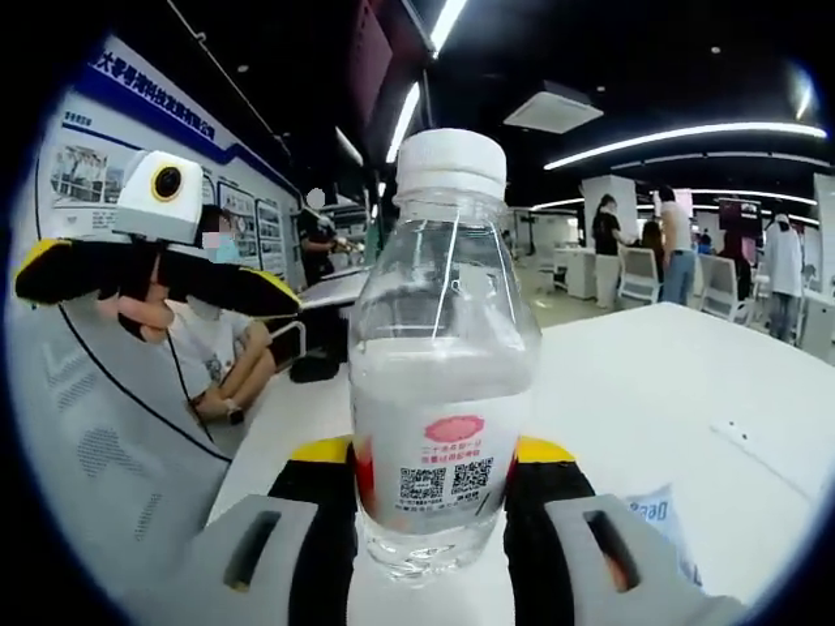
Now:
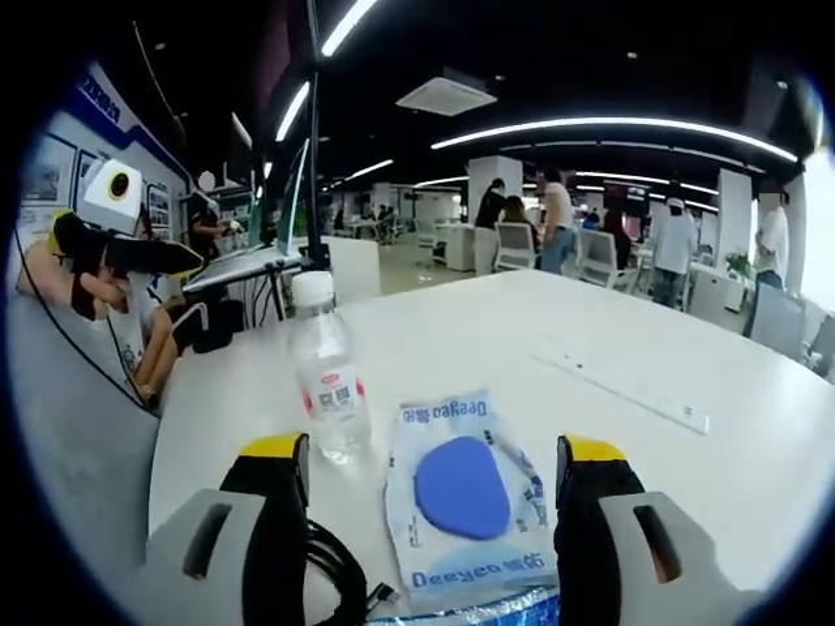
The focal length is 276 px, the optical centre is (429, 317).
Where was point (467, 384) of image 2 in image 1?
[638, 466]
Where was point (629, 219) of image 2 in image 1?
[746, 242]
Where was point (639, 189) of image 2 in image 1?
[751, 206]
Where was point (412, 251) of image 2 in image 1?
[533, 275]
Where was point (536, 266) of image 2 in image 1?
[659, 296]
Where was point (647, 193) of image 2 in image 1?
[759, 210]
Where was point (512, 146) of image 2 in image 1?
[622, 164]
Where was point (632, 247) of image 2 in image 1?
[751, 273]
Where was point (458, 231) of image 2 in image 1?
[579, 256]
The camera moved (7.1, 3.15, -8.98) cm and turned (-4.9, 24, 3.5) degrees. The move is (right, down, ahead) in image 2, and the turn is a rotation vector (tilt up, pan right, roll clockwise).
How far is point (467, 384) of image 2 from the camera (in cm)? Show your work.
In image 1: (638, 466)
Lens distortion: too large to triangulate
Estimated depth ≈ 35.7 cm
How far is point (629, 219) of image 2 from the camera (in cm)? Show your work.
In image 1: (746, 242)
Lens distortion: too large to triangulate
Estimated depth ≈ 227.5 cm
